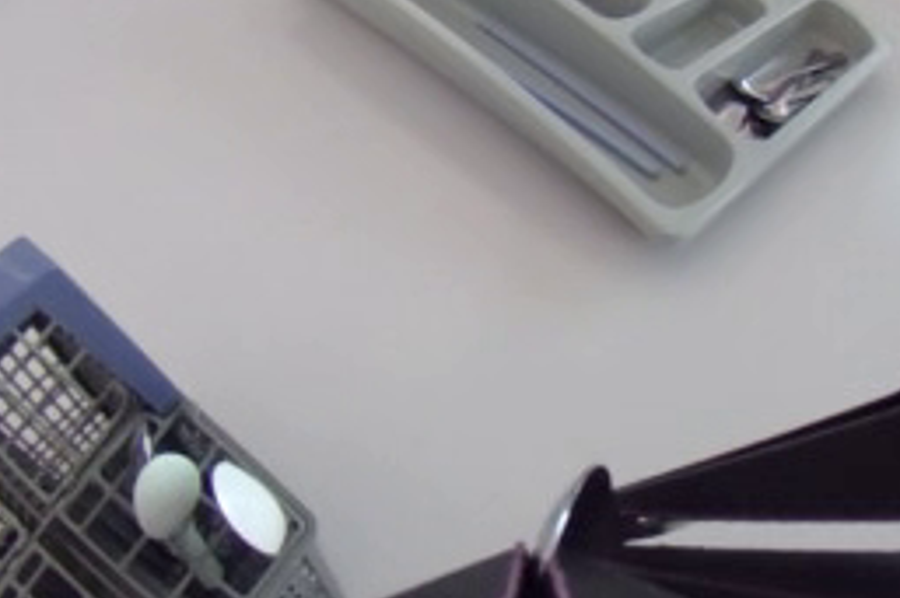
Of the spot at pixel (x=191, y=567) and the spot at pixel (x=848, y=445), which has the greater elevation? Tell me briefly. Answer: It's the spot at pixel (x=848, y=445).
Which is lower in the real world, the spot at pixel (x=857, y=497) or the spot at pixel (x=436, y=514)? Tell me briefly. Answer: The spot at pixel (x=436, y=514) is lower.
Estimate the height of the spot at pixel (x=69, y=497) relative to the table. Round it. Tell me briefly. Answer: Its height is 5 inches.
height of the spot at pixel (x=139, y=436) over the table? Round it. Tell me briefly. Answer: It's 5 inches up.
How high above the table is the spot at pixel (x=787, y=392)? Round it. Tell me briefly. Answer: Its height is 0 inches.
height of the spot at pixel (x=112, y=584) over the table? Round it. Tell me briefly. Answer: It's 5 inches up.
